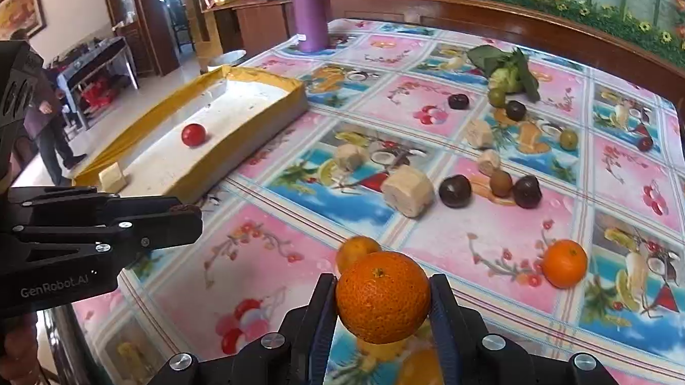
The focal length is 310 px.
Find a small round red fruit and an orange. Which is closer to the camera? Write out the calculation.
Small round red fruit: pixel (193, 136), depth ≈ 33.2 cm
Orange: pixel (382, 292), depth ≈ 10.2 cm
Comparison: 10.2 < 33.2
Closer to the camera: orange
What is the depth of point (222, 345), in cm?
17.7
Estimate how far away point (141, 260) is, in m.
0.23
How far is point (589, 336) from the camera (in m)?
0.17
